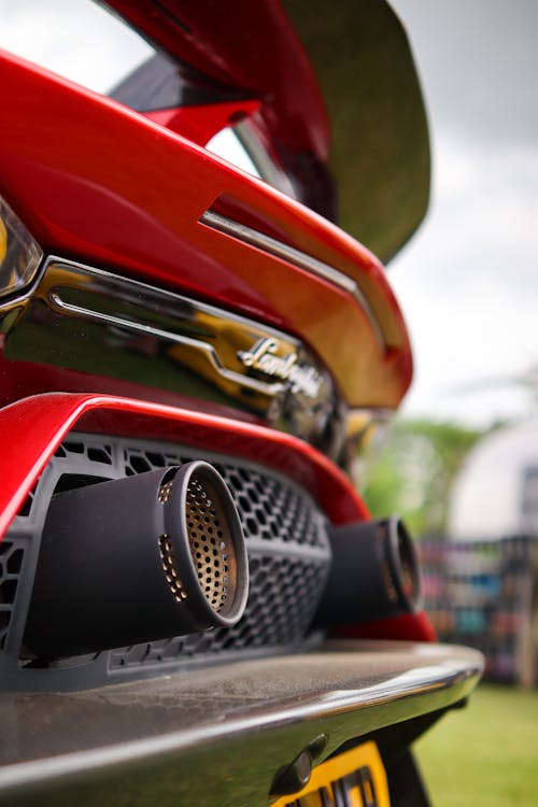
The camera's distance to the chrome trim strip seen at <169, 339> comes out to 37.4 inches.
